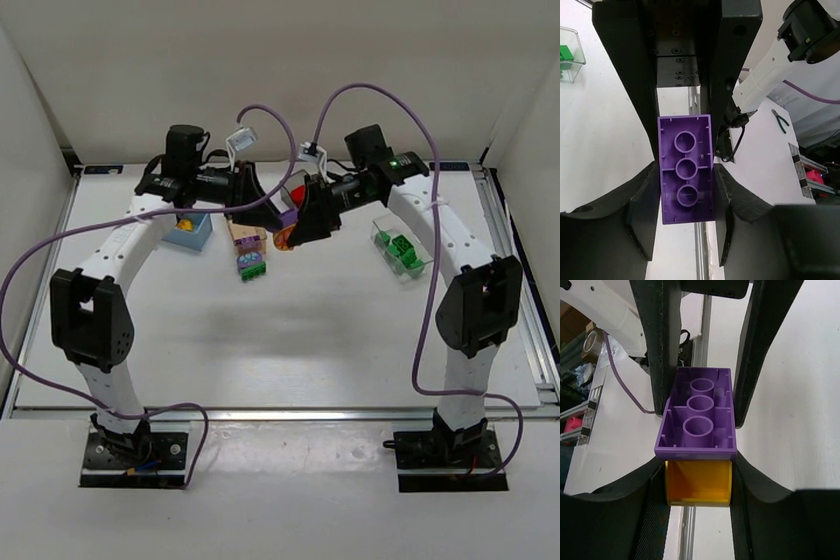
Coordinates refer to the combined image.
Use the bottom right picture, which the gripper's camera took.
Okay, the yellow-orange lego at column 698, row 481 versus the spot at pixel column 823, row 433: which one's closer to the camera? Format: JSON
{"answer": "yellow-orange lego at column 698, row 481"}

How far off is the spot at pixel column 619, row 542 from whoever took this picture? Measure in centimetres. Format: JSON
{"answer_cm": 6.3}

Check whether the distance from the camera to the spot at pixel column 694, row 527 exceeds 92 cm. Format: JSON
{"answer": false}

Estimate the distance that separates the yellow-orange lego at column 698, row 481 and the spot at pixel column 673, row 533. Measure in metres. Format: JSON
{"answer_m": 0.419}

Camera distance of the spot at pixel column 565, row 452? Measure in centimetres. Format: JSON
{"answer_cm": 95.9}

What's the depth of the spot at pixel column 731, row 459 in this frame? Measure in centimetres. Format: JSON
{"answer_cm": 9.8}

